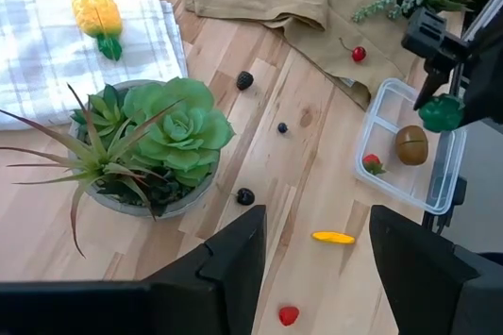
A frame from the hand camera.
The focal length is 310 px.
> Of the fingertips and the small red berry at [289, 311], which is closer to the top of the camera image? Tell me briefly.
The fingertips are closer to the top edge than the small red berry at [289, 311].
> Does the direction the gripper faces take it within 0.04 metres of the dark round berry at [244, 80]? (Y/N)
N
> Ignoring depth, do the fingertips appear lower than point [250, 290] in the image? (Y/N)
N.
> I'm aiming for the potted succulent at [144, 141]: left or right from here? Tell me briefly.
Going by the photo, left.
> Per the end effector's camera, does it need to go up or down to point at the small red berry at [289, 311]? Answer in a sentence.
It has to go down to point at the small red berry at [289, 311].
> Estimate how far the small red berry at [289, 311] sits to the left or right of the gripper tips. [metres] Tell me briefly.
Probably 0.020 metres left.
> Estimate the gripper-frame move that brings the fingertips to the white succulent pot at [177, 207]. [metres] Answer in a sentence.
The gripper should go 0.121 metres left, 0.075 metres down and 0.157 metres forward.
